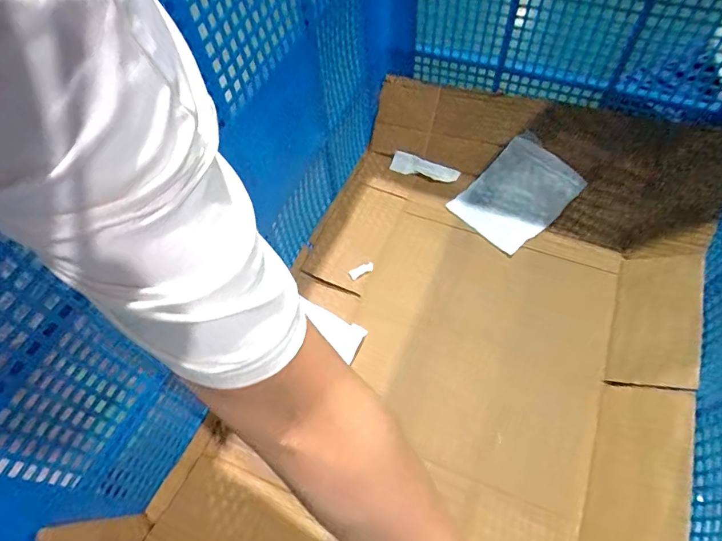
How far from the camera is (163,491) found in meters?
0.50

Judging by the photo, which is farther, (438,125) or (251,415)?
(438,125)

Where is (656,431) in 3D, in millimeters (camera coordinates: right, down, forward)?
(323, 176, 496)

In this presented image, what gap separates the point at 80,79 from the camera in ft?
0.43

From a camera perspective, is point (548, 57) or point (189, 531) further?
point (548, 57)

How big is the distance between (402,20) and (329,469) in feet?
1.96

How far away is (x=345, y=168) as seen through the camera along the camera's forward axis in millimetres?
698

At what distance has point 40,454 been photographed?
33.5 cm

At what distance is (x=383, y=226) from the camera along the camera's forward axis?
2.241 ft

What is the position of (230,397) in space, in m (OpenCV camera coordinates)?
(-0.066, 0.065, 0.230)

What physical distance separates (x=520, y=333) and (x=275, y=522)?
0.38 m

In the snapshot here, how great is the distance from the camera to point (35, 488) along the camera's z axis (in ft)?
1.12

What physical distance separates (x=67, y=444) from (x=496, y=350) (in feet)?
1.57

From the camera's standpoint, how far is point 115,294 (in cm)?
17.3

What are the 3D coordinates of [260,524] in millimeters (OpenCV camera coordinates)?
(-111, 281, 500)

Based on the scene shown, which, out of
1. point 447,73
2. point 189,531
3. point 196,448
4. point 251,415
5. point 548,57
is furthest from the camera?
point 447,73

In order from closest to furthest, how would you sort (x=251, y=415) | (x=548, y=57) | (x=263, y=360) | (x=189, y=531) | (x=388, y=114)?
(x=263, y=360)
(x=251, y=415)
(x=189, y=531)
(x=548, y=57)
(x=388, y=114)

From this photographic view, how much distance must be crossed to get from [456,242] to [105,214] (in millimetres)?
572

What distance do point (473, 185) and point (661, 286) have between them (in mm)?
292

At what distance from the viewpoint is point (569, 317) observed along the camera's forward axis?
0.61m

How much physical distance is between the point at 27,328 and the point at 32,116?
21.1cm

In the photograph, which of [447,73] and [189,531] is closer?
[189,531]

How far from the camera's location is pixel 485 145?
703 millimetres
